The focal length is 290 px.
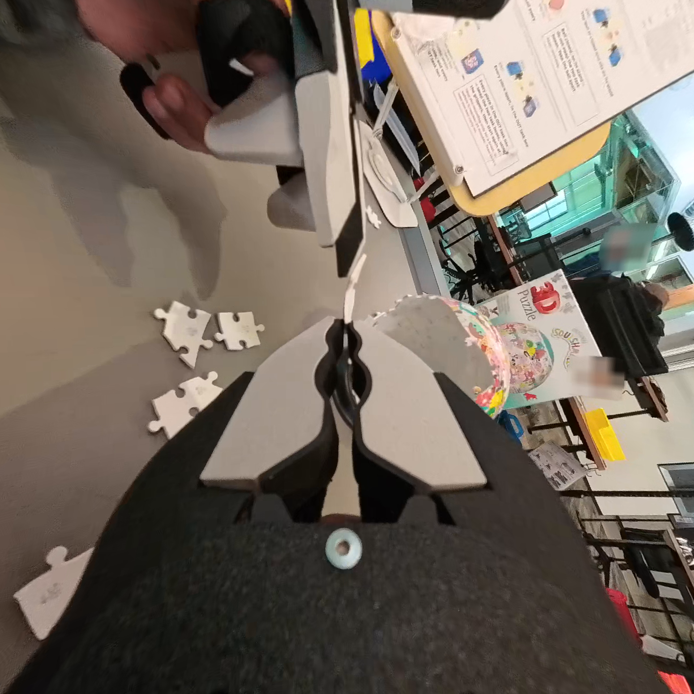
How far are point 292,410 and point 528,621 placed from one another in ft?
0.198

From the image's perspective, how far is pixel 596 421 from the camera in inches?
71.87

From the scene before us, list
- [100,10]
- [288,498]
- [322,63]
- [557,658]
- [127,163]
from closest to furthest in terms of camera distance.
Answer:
1. [557,658]
2. [288,498]
3. [322,63]
4. [100,10]
5. [127,163]

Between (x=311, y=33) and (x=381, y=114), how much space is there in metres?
0.503

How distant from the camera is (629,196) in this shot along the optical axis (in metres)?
4.861

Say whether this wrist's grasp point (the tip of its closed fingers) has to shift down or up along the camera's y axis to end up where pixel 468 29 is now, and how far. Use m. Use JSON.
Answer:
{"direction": "up", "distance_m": 0.419}

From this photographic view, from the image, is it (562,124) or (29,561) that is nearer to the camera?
(29,561)

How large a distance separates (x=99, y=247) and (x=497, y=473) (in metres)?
0.212

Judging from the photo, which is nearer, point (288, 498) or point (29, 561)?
point (288, 498)

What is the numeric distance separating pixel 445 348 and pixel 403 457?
5.86 inches

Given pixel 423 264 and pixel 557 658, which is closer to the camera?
pixel 557 658

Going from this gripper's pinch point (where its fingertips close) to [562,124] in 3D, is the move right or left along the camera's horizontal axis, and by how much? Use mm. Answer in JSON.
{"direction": "right", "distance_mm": 306}

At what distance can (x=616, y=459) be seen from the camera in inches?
67.87

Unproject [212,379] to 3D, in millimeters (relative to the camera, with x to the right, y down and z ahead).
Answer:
(-82, 20, 178)

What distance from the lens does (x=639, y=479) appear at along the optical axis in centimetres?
460.4

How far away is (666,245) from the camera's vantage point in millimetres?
4493

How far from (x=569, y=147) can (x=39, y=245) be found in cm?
59.8

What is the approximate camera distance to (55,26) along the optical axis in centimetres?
14.9

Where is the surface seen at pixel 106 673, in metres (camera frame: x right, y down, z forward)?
(-0.031, 0.041, 0.037)

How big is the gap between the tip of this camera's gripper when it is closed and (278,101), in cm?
9.4

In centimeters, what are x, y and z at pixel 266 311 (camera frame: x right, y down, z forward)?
(-6.5, -2.9, 23.5)

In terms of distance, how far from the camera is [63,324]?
137 millimetres

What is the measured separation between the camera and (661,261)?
4.613 m

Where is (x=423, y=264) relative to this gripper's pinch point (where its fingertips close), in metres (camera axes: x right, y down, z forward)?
(0.151, -0.152, 0.431)

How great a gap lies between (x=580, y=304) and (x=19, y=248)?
1.818 metres

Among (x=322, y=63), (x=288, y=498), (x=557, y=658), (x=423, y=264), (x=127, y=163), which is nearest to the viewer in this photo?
(x=557, y=658)

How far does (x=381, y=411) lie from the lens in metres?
0.080
